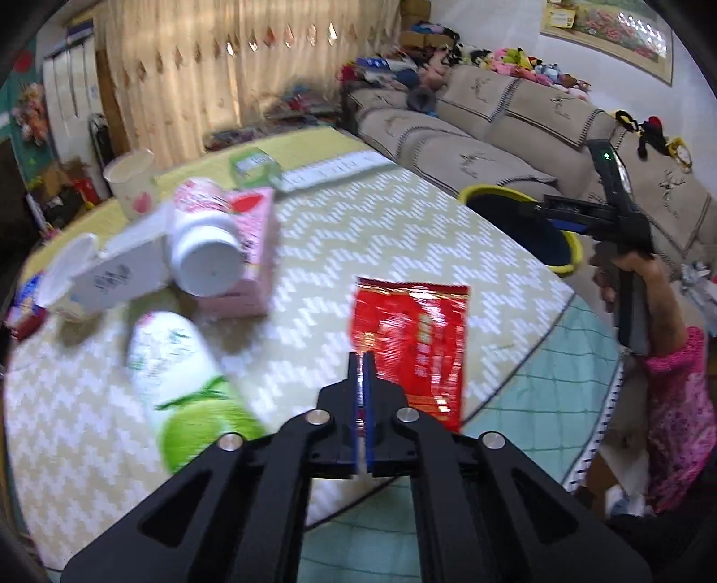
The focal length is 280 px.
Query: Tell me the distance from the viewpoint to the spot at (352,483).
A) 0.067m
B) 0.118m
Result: B) 0.118m
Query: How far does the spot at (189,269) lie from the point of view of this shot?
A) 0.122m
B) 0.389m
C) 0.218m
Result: A) 0.122m
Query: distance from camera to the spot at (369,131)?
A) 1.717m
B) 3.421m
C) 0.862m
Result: A) 1.717m
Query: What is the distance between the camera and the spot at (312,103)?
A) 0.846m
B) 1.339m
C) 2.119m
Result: C) 2.119m
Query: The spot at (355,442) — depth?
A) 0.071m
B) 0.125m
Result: A) 0.071m
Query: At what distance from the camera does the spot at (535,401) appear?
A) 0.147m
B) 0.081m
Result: A) 0.147m
